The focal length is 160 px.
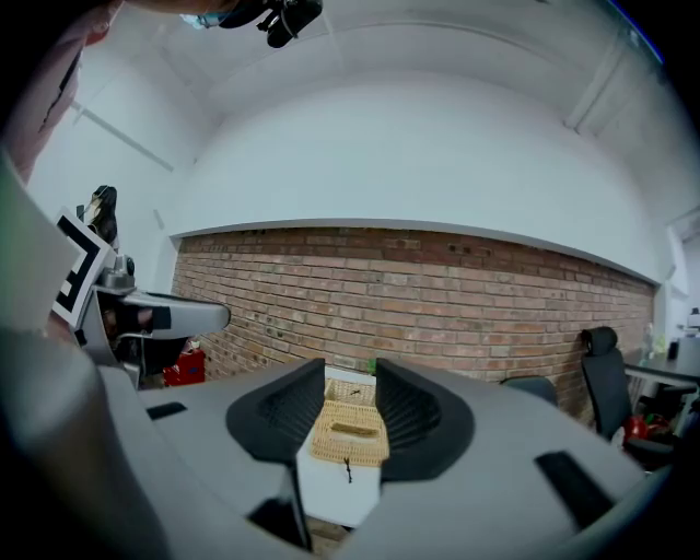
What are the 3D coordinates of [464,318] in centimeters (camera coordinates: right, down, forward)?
(51.2, 17.9, 63.9)

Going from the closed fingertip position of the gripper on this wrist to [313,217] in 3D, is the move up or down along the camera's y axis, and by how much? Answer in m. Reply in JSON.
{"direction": "up", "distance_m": 0.332}

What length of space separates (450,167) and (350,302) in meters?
0.79

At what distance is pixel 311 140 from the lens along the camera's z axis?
2.667 feet

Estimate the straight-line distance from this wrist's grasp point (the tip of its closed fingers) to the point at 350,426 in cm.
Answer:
32.1

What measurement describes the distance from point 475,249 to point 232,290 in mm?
1396

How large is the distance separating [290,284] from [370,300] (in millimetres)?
425

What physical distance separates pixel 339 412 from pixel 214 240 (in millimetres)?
1409

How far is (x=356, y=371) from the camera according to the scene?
2.297 ft

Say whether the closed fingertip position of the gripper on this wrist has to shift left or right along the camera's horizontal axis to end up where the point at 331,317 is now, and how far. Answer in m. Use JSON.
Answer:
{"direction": "left", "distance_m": 0.075}

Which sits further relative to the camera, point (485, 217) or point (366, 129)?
point (366, 129)

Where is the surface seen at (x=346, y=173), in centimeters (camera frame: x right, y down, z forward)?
(-1.5, -50.6, 71.4)

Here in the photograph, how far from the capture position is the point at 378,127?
28.68 inches

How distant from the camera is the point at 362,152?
28.26 inches

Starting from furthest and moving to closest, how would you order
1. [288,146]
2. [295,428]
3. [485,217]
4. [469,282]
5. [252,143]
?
[252,143], [288,146], [469,282], [485,217], [295,428]

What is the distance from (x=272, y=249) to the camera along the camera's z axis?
2.985 ft

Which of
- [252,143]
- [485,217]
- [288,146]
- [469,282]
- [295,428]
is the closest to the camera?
[295,428]

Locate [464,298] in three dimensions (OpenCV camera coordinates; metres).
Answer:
(0.517, 0.087, 0.654)

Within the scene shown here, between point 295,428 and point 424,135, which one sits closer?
point 295,428

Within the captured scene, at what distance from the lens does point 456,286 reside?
0.67 metres

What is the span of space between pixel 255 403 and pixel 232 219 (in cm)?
111.7

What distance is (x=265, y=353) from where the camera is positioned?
0.81m

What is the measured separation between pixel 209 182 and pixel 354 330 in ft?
5.33

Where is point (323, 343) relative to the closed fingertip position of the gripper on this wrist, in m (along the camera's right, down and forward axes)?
(-0.118, 0.260, 0.648)

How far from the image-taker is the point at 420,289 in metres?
0.70

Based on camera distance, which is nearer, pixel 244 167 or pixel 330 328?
pixel 330 328

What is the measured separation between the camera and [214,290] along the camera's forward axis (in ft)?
3.21
